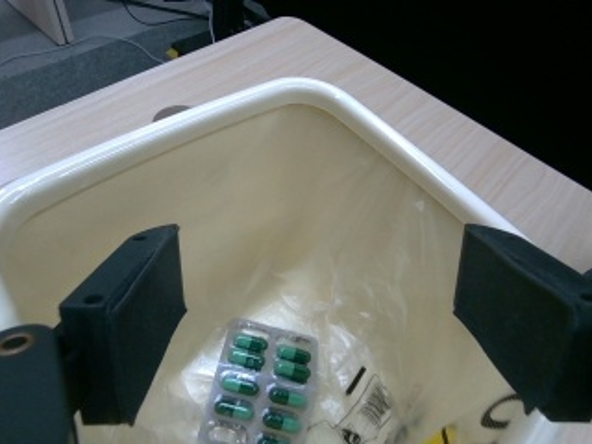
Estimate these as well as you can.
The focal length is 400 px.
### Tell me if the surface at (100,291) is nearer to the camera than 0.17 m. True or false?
True

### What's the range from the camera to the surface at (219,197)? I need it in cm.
Looks like 20.4 cm.

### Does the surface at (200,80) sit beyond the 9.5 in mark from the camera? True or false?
True

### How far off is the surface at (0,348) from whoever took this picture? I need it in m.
I'd say 0.061 m.

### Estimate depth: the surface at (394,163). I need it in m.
Maybe 0.173 m.

